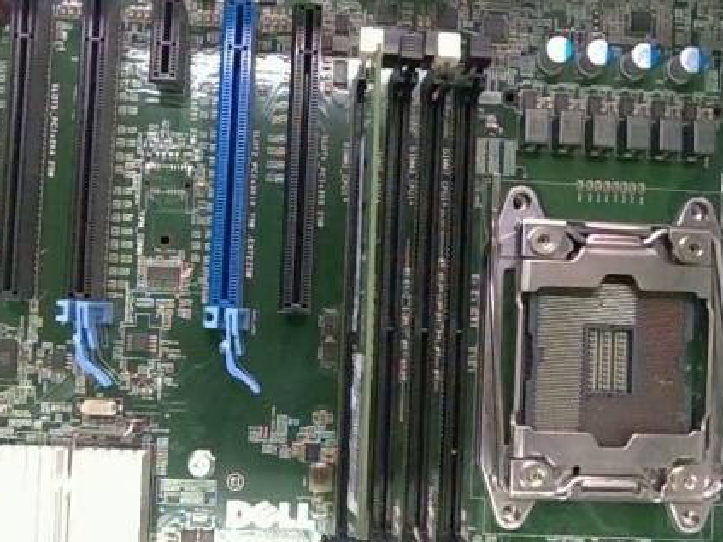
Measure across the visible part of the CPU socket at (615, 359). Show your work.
Real span ≈ 8.3 cm
Opposite edges: (611, 499), (619, 224)
Span in pixels = √((619 - 611)² + (499 - 224)²) = 275 px
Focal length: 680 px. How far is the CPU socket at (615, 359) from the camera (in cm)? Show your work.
Depth = focal length · real span / span in pixels = 680 · 8.3 / 275 = 20.5 cm
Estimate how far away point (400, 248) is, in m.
0.203
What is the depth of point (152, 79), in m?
0.194
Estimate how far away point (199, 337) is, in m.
0.201
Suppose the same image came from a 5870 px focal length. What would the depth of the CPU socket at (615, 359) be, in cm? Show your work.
Depth = focal length · real span / span in pixels = 5870 · 8.3 / 275 = 177.2 cm
